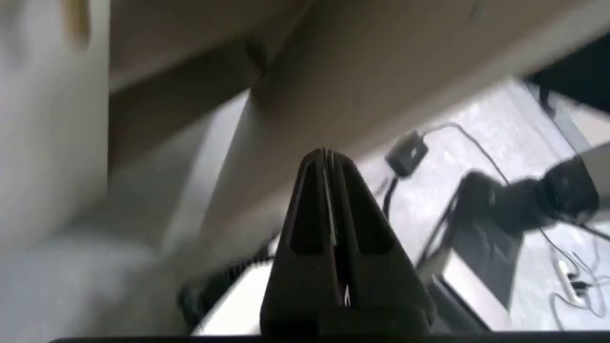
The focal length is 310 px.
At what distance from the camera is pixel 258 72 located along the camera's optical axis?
69.5 centimetres

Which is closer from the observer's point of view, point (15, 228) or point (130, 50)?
point (130, 50)

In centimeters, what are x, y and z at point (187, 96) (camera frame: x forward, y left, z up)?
(62.8, 23.5, 15.8)

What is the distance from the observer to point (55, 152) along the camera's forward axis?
1.005 ft

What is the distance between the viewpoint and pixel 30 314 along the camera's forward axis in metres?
0.508

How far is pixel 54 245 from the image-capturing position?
549mm

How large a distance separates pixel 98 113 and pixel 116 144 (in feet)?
0.837

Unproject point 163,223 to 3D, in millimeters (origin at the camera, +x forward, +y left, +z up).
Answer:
(655, 296, -104)

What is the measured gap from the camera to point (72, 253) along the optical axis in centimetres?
55.9

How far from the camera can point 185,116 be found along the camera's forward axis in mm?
613

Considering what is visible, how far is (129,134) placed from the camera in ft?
1.798

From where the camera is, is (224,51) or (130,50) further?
(224,51)

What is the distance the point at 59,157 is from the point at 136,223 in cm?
34.0

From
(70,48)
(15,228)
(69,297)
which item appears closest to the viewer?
(70,48)

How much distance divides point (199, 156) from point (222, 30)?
413mm

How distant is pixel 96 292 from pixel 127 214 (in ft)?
0.495

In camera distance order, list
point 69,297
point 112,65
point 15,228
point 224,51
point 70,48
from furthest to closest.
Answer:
point 224,51 > point 69,297 > point 15,228 > point 112,65 > point 70,48

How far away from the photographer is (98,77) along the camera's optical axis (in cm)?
25.6

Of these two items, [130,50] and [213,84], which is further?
[213,84]

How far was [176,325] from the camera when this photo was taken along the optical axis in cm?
61.2

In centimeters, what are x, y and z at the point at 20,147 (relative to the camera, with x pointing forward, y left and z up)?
(25.1, 23.1, 2.2)

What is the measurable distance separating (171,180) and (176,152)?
0.220 ft

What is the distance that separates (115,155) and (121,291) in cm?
26.1
